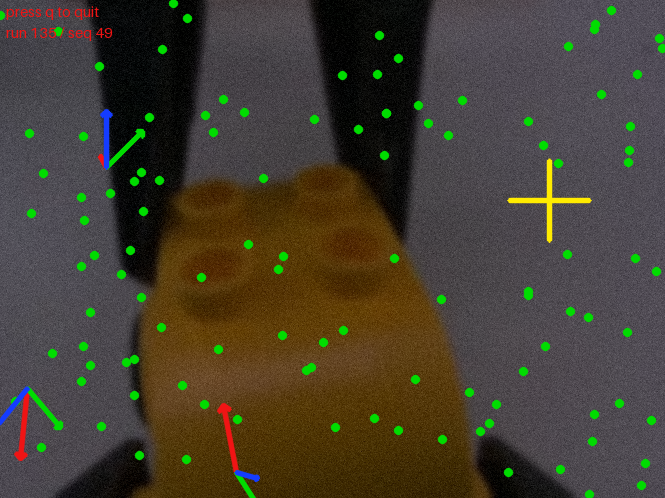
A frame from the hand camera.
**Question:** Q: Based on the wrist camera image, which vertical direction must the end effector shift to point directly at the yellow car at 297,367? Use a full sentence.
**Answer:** In image space, the end effector points at the yellow car at 297,367 after moving up.

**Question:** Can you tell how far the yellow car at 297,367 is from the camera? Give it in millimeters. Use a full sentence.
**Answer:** From where the picture was taken, the yellow car at 297,367 is about 56 millimetres away.

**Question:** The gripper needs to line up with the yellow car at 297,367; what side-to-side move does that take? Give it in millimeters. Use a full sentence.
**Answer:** The arm's lateral step to align the jaws with the yellow car at 297,367 is 2 millimetres to the left.

